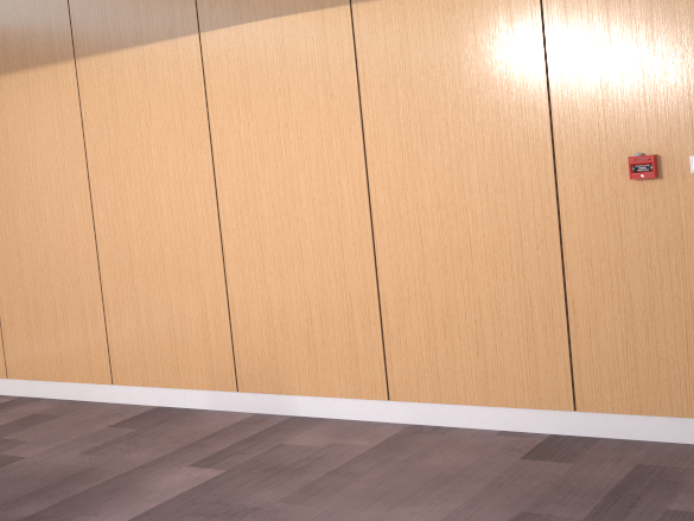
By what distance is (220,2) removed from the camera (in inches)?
248

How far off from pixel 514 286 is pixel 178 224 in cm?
228

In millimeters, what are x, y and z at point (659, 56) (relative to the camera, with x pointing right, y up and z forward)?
(1464, 962, 5049)

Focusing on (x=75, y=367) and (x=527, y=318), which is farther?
(x=75, y=367)

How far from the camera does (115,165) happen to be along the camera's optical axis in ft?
22.7

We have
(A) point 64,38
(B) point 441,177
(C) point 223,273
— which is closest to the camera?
(B) point 441,177

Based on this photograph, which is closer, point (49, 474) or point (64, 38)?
point (49, 474)

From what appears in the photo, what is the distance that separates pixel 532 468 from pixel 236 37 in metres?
3.02

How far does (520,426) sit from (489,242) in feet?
3.25

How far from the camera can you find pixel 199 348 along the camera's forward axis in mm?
6750

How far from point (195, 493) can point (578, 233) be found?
230 cm

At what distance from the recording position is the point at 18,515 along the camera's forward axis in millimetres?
4989

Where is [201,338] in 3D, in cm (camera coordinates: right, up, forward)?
(-94, -50, 673)

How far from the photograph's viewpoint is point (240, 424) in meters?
6.36

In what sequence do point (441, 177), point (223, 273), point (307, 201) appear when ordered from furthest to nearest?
1. point (223, 273)
2. point (307, 201)
3. point (441, 177)

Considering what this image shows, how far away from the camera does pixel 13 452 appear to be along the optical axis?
6145mm

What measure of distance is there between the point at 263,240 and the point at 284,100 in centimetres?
86

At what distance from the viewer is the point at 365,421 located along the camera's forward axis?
6.16m

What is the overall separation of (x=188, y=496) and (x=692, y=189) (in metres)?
2.80

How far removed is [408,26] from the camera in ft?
18.6

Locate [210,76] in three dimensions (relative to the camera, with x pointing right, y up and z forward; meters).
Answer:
(-0.84, 1.13, 6.40)

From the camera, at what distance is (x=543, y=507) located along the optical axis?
179 inches

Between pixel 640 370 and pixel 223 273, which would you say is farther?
pixel 223 273
